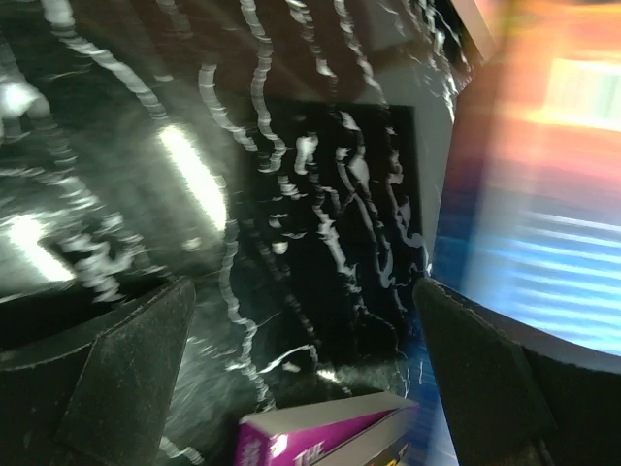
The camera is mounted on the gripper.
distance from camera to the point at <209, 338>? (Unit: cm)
about 16 centimetres
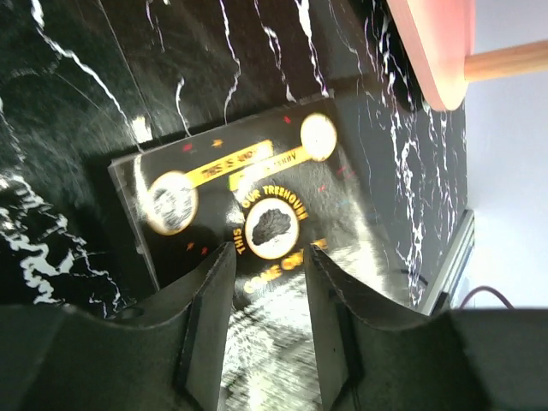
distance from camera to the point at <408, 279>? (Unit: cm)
about 40 centimetres
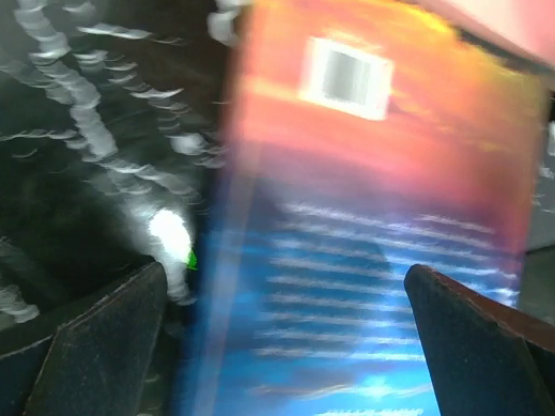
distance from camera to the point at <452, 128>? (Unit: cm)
about 17 centimetres
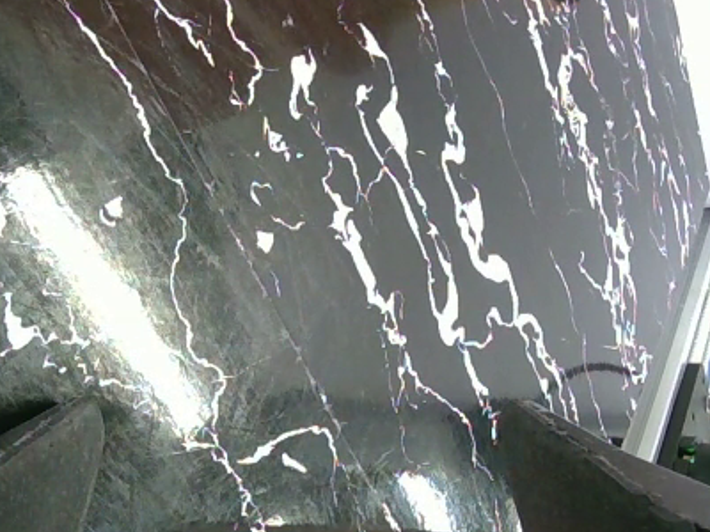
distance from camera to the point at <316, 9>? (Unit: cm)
about 22 centimetres
